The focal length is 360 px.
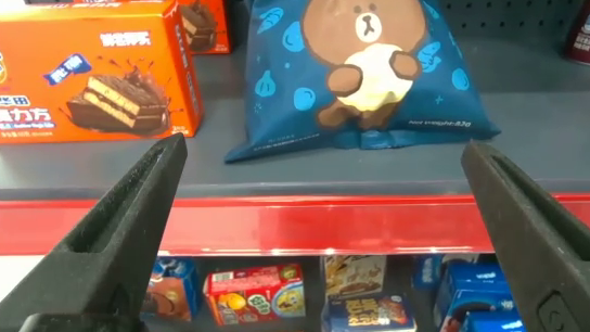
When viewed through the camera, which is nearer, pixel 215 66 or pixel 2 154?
pixel 2 154

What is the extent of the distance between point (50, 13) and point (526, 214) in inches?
12.13

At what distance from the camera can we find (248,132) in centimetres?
26.2

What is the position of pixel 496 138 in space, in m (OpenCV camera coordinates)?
(0.163, -0.022, 0.285)

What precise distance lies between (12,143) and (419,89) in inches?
13.85

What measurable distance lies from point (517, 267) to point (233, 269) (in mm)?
541

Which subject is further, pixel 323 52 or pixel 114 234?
pixel 323 52

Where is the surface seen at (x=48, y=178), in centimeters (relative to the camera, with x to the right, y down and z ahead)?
(-19.5, 1.0, 28.0)

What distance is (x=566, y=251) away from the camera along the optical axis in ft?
0.256

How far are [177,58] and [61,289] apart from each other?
23.2 centimetres

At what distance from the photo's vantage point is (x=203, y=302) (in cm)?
62.6

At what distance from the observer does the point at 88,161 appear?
295 mm

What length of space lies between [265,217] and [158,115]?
131 millimetres

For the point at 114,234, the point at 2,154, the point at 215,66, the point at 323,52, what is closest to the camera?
the point at 114,234

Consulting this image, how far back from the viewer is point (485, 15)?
0.453m

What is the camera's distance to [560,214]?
0.285 feet

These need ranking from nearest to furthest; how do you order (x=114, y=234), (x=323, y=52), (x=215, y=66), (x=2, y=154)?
(x=114, y=234) < (x=323, y=52) < (x=2, y=154) < (x=215, y=66)

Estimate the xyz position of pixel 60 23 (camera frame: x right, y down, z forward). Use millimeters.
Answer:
(-165, -101, 251)

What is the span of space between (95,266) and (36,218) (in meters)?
0.247

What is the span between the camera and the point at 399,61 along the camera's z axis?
23.4 centimetres

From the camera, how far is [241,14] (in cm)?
45.7

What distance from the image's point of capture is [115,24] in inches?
9.80

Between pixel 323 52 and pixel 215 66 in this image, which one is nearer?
pixel 323 52
